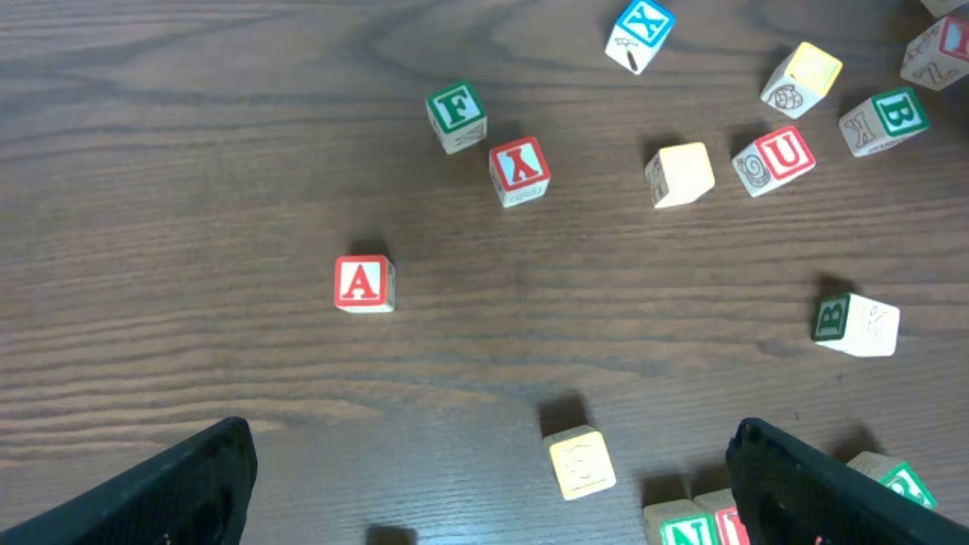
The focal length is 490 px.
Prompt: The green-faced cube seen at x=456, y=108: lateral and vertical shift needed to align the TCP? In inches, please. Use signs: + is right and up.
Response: (-0.8, +1.2)

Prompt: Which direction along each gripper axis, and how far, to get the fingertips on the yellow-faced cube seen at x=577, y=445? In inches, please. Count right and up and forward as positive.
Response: (+2.0, -5.3, +5.2)

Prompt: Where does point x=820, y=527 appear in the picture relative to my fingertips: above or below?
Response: below

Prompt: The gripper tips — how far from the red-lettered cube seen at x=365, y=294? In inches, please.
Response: 8.0

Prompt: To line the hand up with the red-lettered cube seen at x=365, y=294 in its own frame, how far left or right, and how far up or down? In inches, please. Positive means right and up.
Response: (-2.8, -2.5)

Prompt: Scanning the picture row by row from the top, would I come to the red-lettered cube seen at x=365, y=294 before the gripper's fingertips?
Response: yes

